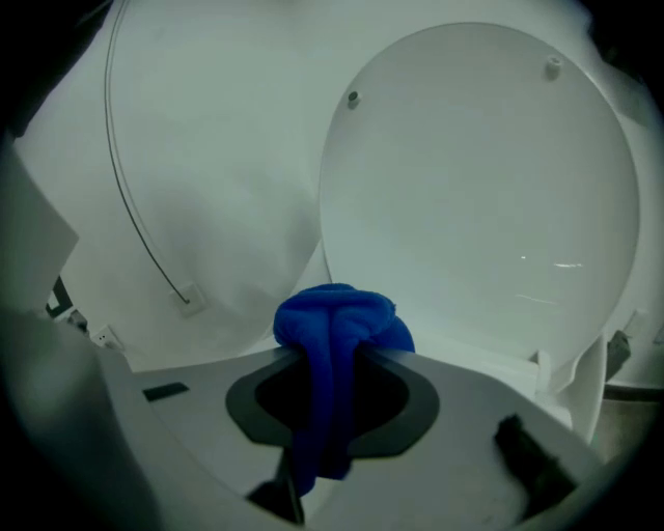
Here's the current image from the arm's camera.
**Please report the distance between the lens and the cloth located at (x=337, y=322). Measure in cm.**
It's 9.3 cm away.

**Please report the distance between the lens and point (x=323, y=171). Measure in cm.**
It's 20.7 cm away.

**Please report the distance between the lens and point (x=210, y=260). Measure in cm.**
It's 42.3 cm away.

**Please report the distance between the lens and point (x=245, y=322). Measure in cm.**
It's 53.1 cm away.

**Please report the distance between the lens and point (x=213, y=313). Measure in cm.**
It's 44.2 cm away.

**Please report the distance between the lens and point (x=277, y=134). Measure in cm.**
It's 48.4 cm away.

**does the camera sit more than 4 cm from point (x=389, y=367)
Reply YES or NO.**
YES

